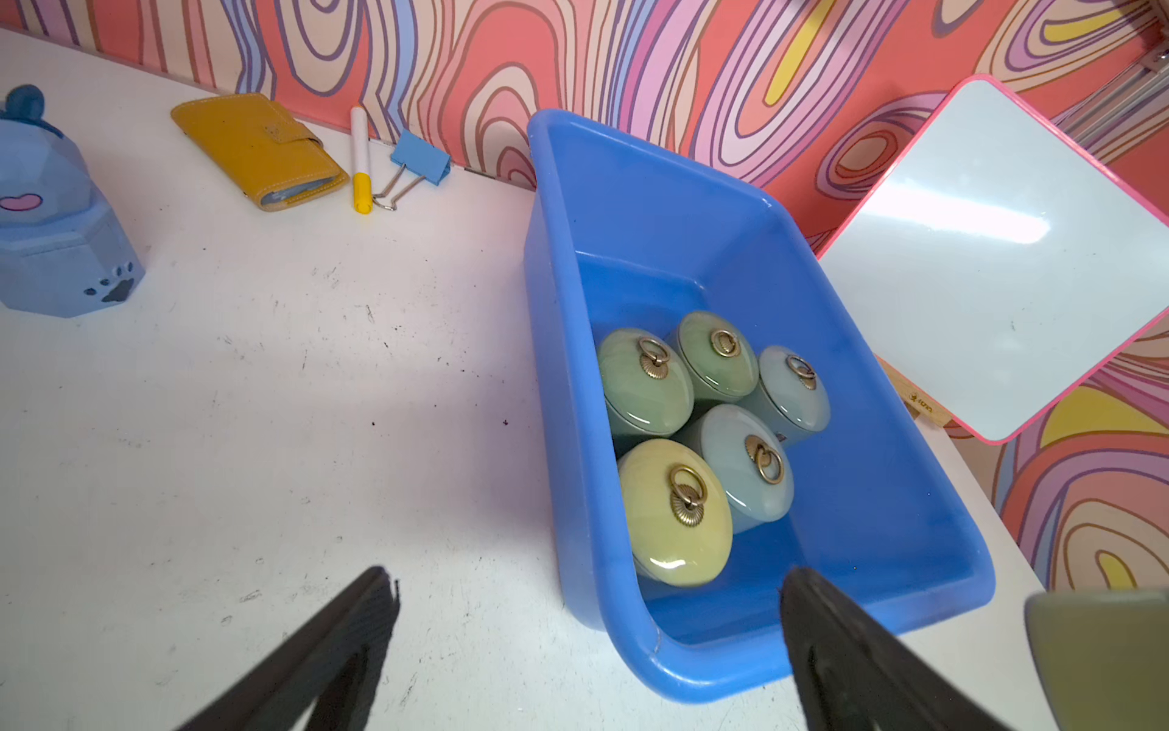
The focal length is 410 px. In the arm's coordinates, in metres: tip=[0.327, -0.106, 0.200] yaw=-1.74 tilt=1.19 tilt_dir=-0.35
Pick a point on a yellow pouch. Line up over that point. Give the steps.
Yellow pouch: at (241, 128)
Where the gripper would land: (447, 663)
Error right in the image ~ -0.237 m
Error up in the image ~ 0.327 m
Image right, in the arm's axes = (cos(yaw), sin(yaw)) = (cos(-1.74), sin(-1.74)) = (-0.168, -0.986)
Image up, in the arm's axes = (-sin(yaw), cos(yaw)) = (0.986, -0.168)
Move = error right * image right + error up * image up = -0.237 * (-0.168, -0.986) + 0.327 * (0.986, -0.168) = (0.362, 0.179) m
New position = tip + move = (0.327, -0.106) + (0.362, 0.179) = (0.689, 0.073) m
Distance to move = sqrt(0.362**2 + 0.179**2) = 0.404 m
Lined up already (within 0.02 m)? 0.404 >= 0.02, so no
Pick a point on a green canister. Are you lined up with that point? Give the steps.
Green canister: at (643, 371)
Where the gripper would land: (447, 663)
Error right in the image ~ 0.082 m
Error up in the image ~ 0.146 m
Image right, in the arm's axes = (cos(yaw), sin(yaw)) = (cos(-1.74), sin(-1.74)) = (-0.168, -0.986)
Image up, in the arm's axes = (-sin(yaw), cos(yaw)) = (0.986, -0.168)
Move = error right * image right + error up * image up = 0.082 * (-0.168, -0.986) + 0.146 * (0.986, -0.168) = (0.130, -0.105) m
New position = tip + move = (0.327, -0.106) + (0.130, -0.105) = (0.457, -0.211) m
Distance to move = sqrt(0.130**2 + (-0.105)**2) = 0.167 m
Lined up (within 0.02 m)? 0.167 >= 0.02, so no
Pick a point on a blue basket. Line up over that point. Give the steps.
Blue basket: at (655, 239)
Where the gripper would land: (447, 663)
Error right in the image ~ 0.146 m
Error up in the image ~ 0.373 m
Image right, in the arm's axes = (cos(yaw), sin(yaw)) = (cos(-1.74), sin(-1.74)) = (-0.168, -0.986)
Image up, in the arm's axes = (-sin(yaw), cos(yaw)) = (0.986, -0.168)
Move = error right * image right + error up * image up = 0.146 * (-0.168, -0.986) + 0.373 * (0.986, -0.168) = (0.343, -0.207) m
New position = tip + move = (0.327, -0.106) + (0.343, -0.207) = (0.670, -0.313) m
Distance to move = sqrt(0.343**2 + (-0.207)**2) = 0.401 m
Lined up already (within 0.02 m)? 0.401 >= 0.02, so no
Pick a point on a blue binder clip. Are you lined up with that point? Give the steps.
Blue binder clip: at (416, 156)
Where the gripper would land: (447, 663)
Error right in the image ~ -0.117 m
Error up in the image ~ 0.392 m
Image right, in the arm's axes = (cos(yaw), sin(yaw)) = (cos(-1.74), sin(-1.74)) = (-0.168, -0.986)
Image up, in the arm's axes = (-sin(yaw), cos(yaw)) = (0.986, -0.168)
Move = error right * image right + error up * image up = -0.117 * (-0.168, -0.986) + 0.392 * (0.986, -0.168) = (0.406, 0.050) m
New position = tip + move = (0.327, -0.106) + (0.406, 0.050) = (0.733, -0.056) m
Distance to move = sqrt(0.406**2 + 0.050**2) = 0.409 m
Lined up (within 0.02 m)? 0.409 >= 0.02, so no
